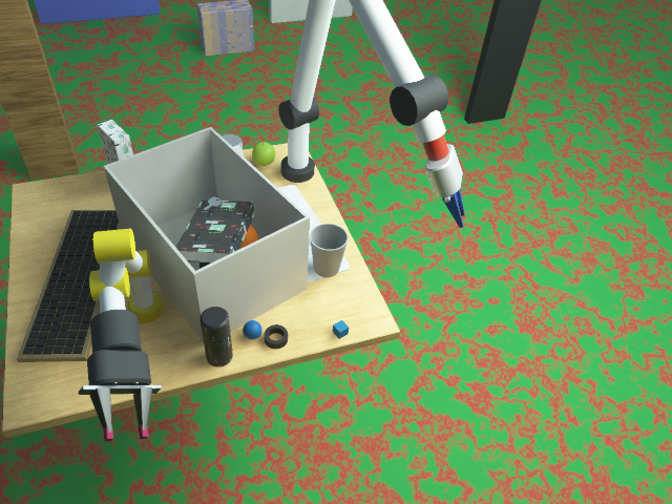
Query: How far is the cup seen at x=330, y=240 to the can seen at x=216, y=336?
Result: ~0.38 metres.
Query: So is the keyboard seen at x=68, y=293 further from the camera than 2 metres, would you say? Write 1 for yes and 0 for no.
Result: 0
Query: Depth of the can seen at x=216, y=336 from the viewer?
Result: ~1.10 metres.
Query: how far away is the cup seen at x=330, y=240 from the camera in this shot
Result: ~1.36 metres.
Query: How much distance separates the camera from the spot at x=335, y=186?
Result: ~2.75 metres.
